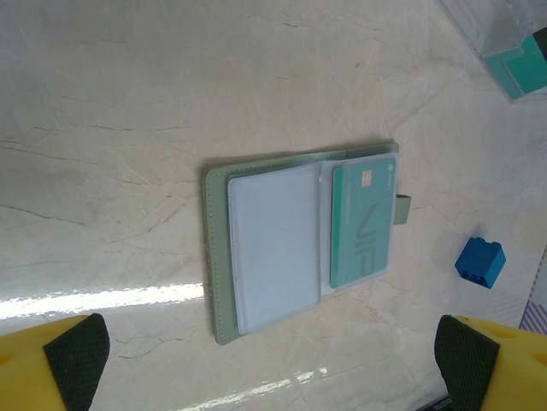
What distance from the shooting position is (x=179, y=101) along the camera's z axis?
0.154 metres

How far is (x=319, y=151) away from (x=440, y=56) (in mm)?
141

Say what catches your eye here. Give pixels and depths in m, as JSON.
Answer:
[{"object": "small blue block", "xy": [480, 261], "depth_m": 0.351}, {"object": "card holder", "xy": [273, 248], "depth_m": 0.197}, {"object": "teal VIP card", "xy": [363, 224], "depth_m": 0.232}]

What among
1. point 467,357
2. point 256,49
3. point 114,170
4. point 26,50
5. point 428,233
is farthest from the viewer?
point 428,233

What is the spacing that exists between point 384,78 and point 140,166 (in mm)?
173

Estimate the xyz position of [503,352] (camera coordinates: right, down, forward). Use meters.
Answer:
(0.048, 0.030, 0.068)

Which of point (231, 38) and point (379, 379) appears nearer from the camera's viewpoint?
point (231, 38)

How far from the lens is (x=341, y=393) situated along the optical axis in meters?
0.295

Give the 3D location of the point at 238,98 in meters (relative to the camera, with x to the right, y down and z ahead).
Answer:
(-0.015, -0.055, 0.171)

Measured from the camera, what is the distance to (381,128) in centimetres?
24.0

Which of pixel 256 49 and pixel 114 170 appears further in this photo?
pixel 256 49

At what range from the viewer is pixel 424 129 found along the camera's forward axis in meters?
0.271

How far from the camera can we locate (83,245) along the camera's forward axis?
0.476 ft

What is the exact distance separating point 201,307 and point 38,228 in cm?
9.1

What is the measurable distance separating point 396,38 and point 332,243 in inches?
5.76

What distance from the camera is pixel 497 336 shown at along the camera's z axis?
0.075 metres

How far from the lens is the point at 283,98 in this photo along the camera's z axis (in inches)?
7.34

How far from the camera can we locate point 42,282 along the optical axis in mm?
139
